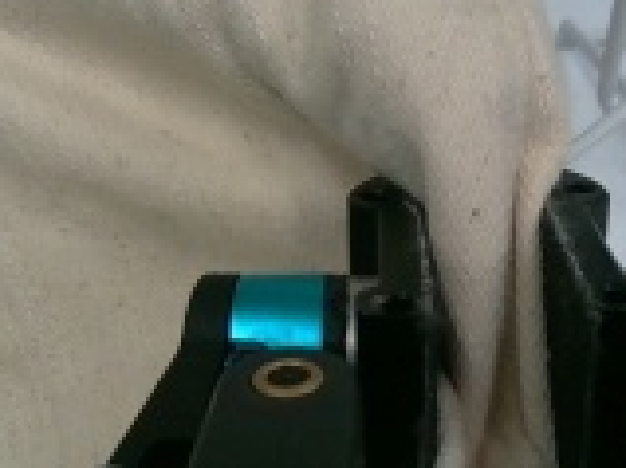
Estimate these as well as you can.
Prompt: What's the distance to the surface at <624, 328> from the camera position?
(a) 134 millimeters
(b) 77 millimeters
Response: b

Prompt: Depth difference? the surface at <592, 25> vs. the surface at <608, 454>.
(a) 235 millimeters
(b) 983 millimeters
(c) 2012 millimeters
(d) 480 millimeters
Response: a

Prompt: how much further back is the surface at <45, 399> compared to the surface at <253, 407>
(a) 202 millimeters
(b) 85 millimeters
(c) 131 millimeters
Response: b

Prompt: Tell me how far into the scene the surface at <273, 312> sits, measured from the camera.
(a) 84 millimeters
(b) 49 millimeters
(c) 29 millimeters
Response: a

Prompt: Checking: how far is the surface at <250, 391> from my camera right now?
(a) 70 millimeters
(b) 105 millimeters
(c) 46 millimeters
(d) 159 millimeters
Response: a

